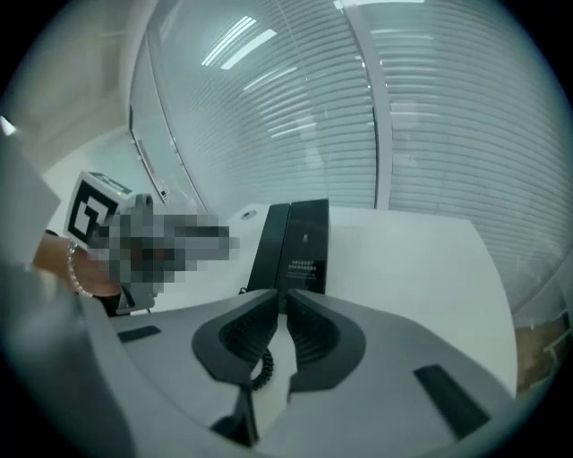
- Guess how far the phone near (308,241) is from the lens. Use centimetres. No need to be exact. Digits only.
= 20
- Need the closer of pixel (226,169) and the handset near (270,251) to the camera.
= handset near (270,251)
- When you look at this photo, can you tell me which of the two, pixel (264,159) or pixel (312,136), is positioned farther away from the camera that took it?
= pixel (264,159)
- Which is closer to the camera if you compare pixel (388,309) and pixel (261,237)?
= pixel (388,309)
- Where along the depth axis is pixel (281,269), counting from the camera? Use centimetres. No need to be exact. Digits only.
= 19
